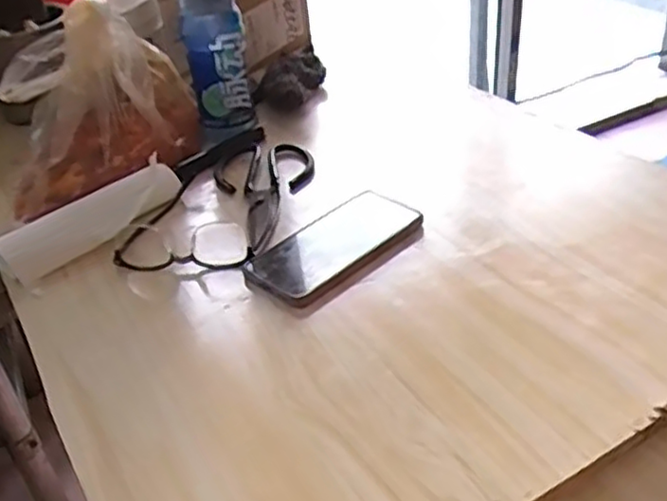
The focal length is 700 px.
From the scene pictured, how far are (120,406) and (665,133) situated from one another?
6.746ft

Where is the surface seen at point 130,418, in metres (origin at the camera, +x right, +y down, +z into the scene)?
(-0.147, 0.122, 0.503)

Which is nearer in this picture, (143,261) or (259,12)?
(143,261)

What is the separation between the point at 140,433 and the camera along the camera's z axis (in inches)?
19.34

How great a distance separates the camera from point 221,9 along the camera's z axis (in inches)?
29.67

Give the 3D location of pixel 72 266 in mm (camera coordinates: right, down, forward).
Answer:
(-241, 15, 640)

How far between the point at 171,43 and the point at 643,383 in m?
0.702

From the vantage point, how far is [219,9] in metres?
0.752

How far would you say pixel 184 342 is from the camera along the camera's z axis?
56.2 cm

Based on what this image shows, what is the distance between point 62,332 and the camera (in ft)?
1.878

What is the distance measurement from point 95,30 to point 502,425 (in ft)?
1.821

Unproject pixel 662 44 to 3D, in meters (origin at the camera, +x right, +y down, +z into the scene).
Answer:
(1.117, -0.699, 2.449)

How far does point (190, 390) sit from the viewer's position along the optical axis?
0.517 meters

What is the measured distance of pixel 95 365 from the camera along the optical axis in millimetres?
543

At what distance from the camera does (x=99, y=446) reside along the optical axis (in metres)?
0.488

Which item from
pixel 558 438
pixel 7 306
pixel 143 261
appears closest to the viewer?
pixel 558 438

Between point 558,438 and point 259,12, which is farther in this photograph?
point 259,12

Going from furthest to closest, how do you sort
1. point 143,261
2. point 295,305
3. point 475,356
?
1. point 143,261
2. point 295,305
3. point 475,356

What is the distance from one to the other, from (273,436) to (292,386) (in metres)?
0.048

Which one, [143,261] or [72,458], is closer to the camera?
[72,458]

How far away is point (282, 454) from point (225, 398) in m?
0.076

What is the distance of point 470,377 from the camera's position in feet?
1.621

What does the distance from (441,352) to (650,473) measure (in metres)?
0.153
